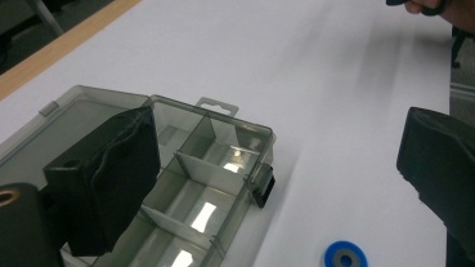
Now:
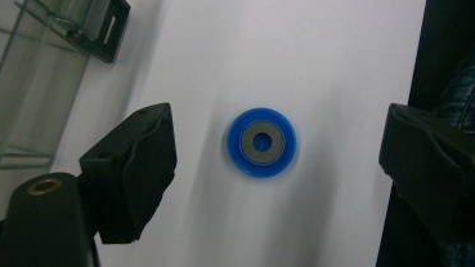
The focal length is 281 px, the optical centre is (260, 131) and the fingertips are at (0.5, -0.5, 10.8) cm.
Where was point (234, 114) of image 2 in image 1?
[328, 243]
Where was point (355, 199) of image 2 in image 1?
out of view
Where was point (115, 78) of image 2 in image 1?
[261, 217]
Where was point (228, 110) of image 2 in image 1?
[324, 241]
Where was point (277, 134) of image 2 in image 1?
[355, 258]
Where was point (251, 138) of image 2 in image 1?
[339, 258]
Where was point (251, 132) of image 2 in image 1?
[338, 254]
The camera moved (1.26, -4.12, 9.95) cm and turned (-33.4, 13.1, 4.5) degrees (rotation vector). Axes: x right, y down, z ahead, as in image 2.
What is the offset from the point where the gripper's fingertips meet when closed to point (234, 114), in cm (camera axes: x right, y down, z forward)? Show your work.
Same point in image 1: (328, 243)
Lens distortion: small
Without the rotation = (328, 243) rotated by (33.4, -13.1, -4.5) degrees = (261, 69)
Parallax in y = 69 − 114 = -45 px
Pixels from centre = 69 − 131 = -62 px
Depth = (focal length × move down − pixels from centre × move ahead) / parallax = (281 × (-4.12) − (-62) × 9.95) / (-45) = (-1157.72 − (-616.9)) / (-45) = -540.82 / (-45) = 12.0 cm
Right of the camera = (x − centre x) × depth / focal length = (234 − 260) × 12.0 / 281 = -1.1 cm
Down from the camera = (y − centre y) × depth / focal length = (114 − 131) × 12.0 / 281 = -0.7 cm
From the fingertips = (right, down, depth) − fingertips = (-1.1, -0.7, 12.0) − (0.5, -0.5, 10.8) = (-1.6, -0.2, 1.2) cm
Would closing now pinch that exact spot? maybe
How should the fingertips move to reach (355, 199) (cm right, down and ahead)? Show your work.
Same point in image 1: out of view, so can't triangulate
Depth ≈ 12.6 cm
Right of the camera = (x − centre x) × depth / focal length = (355 − 260) × 12.6 / 281 = 4.3 cm
Down from the camera = (y − centre y) × depth / focal length = (199 − 131) × 12.6 / 281 = 3.0 cm
From the fingertips = (right, down, depth) − fingertips = (4.3, 3.0, 12.6) − (0.5, -0.5, 10.8) = (3.8, 3.5, 1.8) cm
Would closing now pinch that exact spot? no
